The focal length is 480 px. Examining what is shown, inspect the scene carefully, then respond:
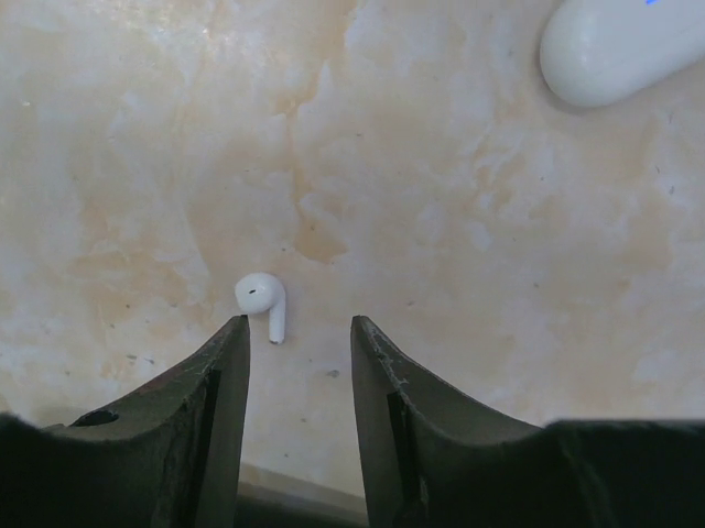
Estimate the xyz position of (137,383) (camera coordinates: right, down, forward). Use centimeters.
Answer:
(-8.9, 4.9, 18.9)

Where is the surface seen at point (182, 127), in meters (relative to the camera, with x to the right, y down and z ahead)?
(-0.061, -0.049, 0.167)

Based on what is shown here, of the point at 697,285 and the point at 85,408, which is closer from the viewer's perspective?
the point at 85,408

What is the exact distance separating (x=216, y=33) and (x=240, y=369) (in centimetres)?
11.5

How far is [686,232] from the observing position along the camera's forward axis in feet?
0.701

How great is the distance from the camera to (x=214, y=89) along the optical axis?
165 millimetres

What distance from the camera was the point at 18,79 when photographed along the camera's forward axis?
0.502 feet

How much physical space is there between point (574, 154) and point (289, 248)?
0.389ft

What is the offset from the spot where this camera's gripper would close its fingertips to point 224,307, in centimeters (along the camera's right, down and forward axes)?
(-3.5, -0.4, 3.9)

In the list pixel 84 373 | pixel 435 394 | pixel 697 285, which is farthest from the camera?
pixel 697 285

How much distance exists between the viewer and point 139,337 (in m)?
0.184

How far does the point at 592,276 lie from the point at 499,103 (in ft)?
0.280

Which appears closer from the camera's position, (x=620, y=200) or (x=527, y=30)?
(x=527, y=30)

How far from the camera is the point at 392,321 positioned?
0.201 m

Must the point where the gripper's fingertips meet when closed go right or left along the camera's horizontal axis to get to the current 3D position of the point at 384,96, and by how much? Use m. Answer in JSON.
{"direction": "right", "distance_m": 0.028}

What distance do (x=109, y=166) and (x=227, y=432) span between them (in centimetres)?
11.4

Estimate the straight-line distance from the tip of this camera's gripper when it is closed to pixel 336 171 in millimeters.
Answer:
66

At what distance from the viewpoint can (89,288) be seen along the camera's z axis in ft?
0.577

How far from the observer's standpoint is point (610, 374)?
22.7 centimetres

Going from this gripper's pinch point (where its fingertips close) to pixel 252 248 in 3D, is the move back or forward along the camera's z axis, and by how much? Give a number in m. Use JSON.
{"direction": "forward", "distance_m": 0.035}

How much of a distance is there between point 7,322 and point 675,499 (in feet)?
0.689

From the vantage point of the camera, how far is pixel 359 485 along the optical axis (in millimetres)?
221

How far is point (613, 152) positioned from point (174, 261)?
0.179 metres

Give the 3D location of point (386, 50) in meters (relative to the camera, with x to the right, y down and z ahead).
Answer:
(0.012, -0.077, 0.172)

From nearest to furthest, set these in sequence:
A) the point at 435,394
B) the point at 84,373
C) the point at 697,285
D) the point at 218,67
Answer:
the point at 435,394, the point at 218,67, the point at 84,373, the point at 697,285

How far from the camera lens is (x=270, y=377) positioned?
0.199 metres
